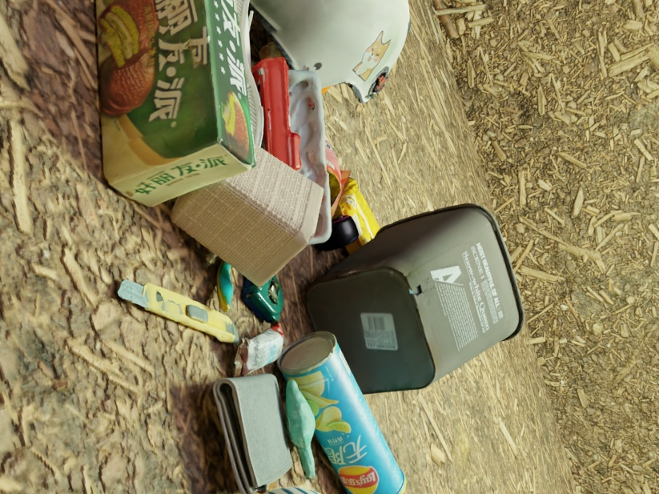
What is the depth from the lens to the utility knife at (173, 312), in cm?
64.8
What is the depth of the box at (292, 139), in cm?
81.2
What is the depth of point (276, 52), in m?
0.980
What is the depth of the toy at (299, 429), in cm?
75.0
